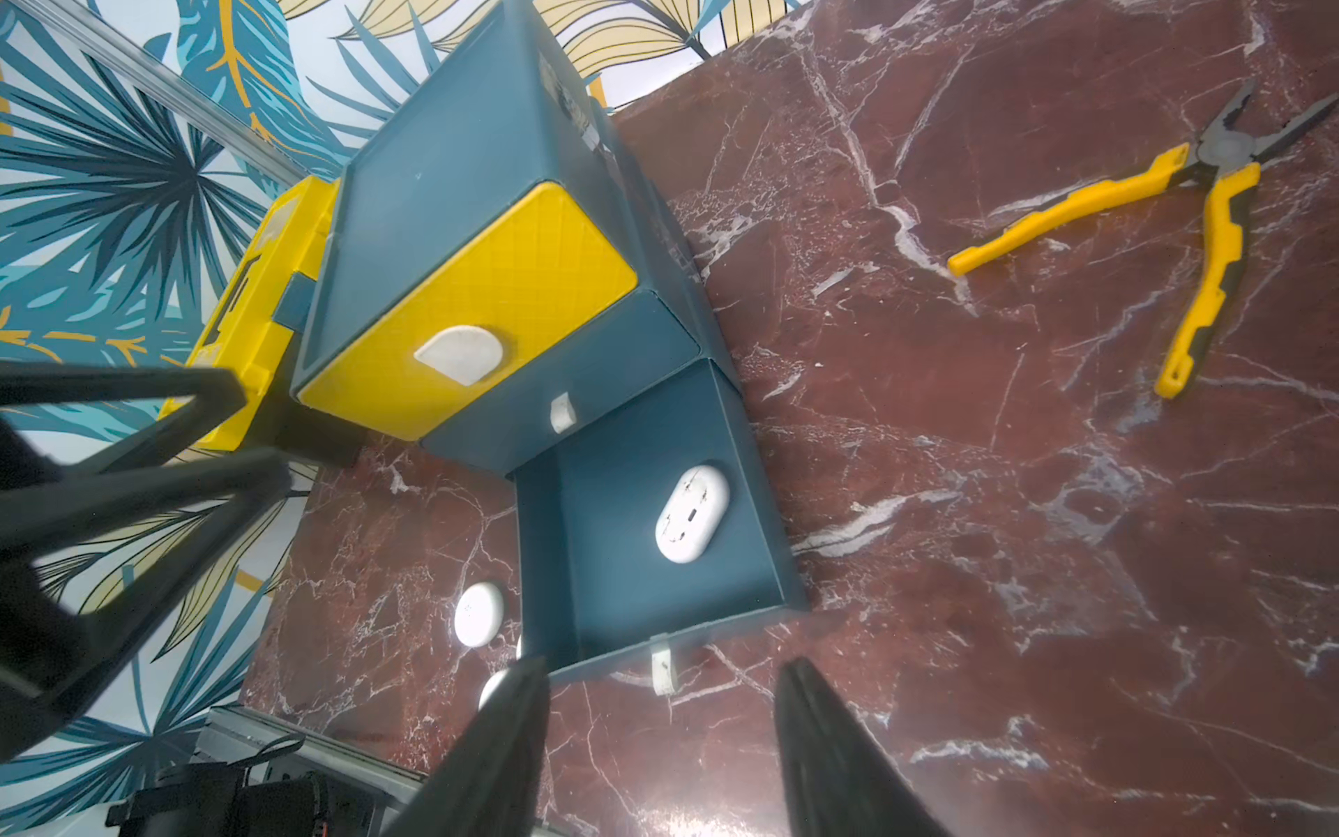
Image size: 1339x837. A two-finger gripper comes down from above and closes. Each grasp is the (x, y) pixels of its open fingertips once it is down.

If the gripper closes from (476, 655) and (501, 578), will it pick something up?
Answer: Yes

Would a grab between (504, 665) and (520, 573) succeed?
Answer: No

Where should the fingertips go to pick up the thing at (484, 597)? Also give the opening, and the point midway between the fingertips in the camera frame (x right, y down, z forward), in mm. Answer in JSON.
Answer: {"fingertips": [[478, 661], [494, 573]], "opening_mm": 68, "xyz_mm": [-152, 170, 421]}

